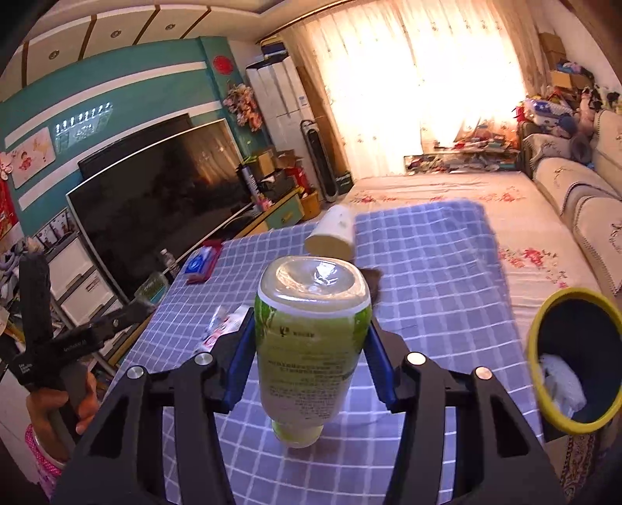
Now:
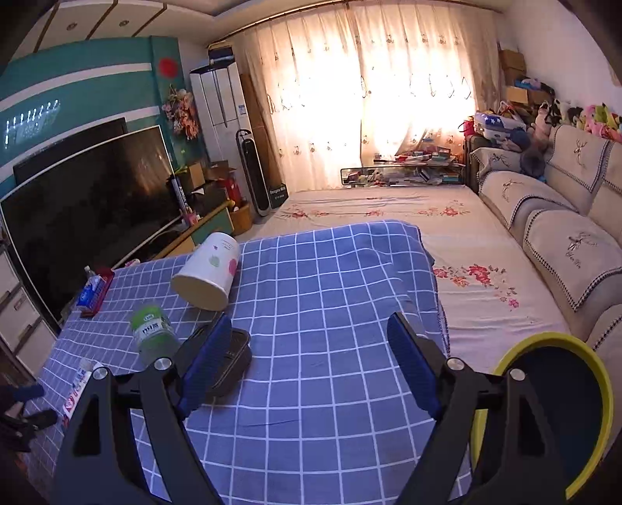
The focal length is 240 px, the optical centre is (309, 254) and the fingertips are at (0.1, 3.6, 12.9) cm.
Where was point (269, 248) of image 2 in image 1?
[377, 218]
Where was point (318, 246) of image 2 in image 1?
[414, 217]
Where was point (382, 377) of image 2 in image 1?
[471, 297]
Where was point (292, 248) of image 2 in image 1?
[394, 218]
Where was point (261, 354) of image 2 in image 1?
[384, 288]
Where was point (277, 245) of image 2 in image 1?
[382, 216]
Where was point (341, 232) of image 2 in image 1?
[429, 206]
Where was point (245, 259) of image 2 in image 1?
[358, 226]
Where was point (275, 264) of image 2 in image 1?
[384, 229]
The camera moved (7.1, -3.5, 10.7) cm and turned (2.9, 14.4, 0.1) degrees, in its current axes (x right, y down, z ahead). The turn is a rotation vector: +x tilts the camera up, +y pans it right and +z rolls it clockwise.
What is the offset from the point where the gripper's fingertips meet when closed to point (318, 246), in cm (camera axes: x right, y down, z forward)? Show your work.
Match in image 1: (414, 217)
Lens distortion: too large to triangulate
Depth by eye ≈ 32.8 cm
Right of the camera = (x − centre x) × depth / focal length = (318 − 309) × 32.8 / 240 = 1.2 cm
Down from the camera = (y − centre y) × depth / focal length = (246 − 254) × 32.8 / 240 = -1.1 cm
Offset = (right, down, depth) − fingertips = (1.2, -1.1, 32.8) − (0.1, 3.6, 12.9) = (1.1, -4.7, 19.9) cm
Between the fingers? no
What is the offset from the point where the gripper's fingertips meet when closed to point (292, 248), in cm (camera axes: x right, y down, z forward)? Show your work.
Match in image 1: (394, 218)
Lens distortion: too large to triangulate
Depth by eye ≈ 33.2 cm
Right of the camera = (x − centre x) × depth / focal length = (292 − 309) × 33.2 / 240 = -2.4 cm
Down from the camera = (y − centre y) × depth / focal length = (248 − 254) × 33.2 / 240 = -0.8 cm
Offset = (right, down, depth) − fingertips = (-2.4, -0.8, 33.2) − (0.1, 3.6, 12.9) = (-2.5, -4.4, 20.3) cm
Between the fingers? no
